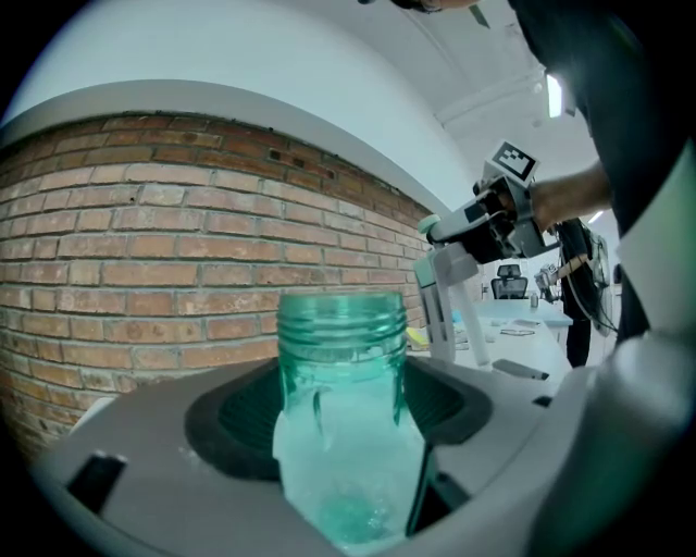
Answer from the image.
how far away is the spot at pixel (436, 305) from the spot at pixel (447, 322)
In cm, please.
2.0
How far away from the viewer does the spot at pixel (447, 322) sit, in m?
0.142
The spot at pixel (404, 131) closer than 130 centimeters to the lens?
yes
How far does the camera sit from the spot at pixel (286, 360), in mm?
71
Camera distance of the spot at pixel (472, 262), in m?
0.183
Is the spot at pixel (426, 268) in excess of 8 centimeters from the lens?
yes
